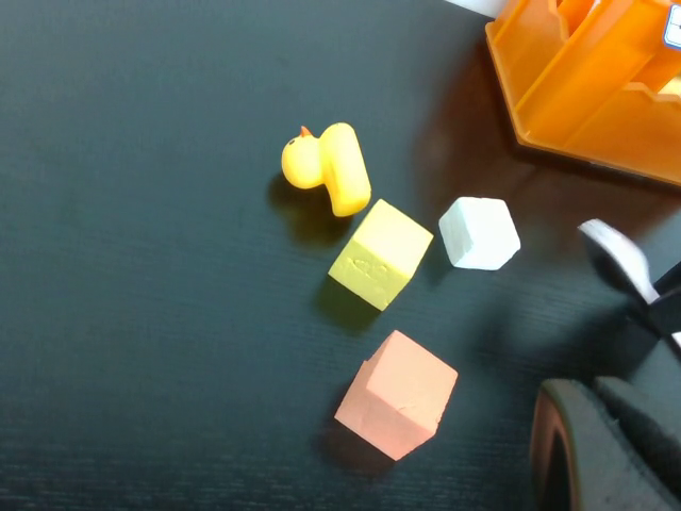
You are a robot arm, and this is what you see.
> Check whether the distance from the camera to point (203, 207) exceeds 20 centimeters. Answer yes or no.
yes
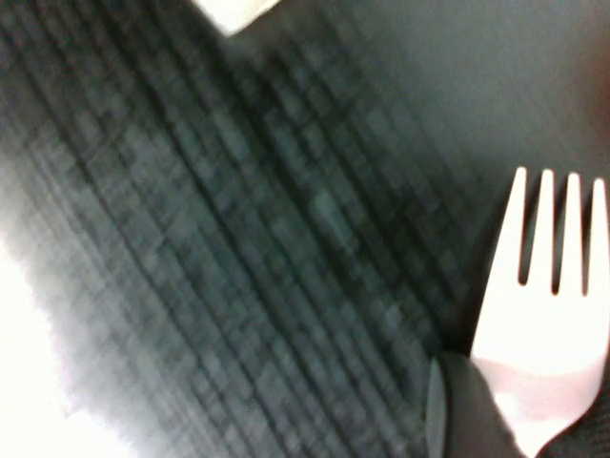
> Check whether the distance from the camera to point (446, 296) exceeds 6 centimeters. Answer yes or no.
yes
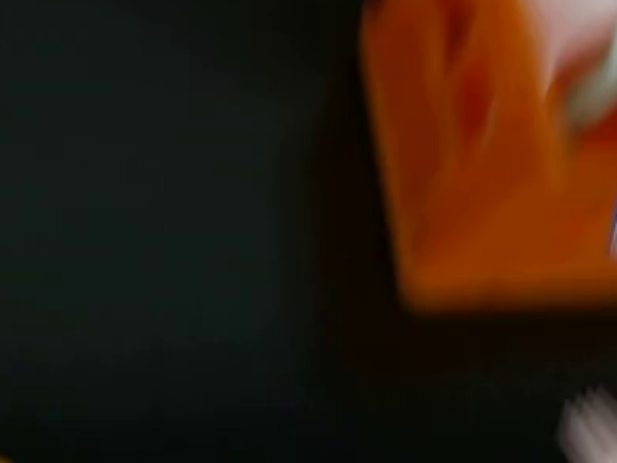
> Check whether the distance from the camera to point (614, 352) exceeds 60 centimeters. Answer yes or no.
no
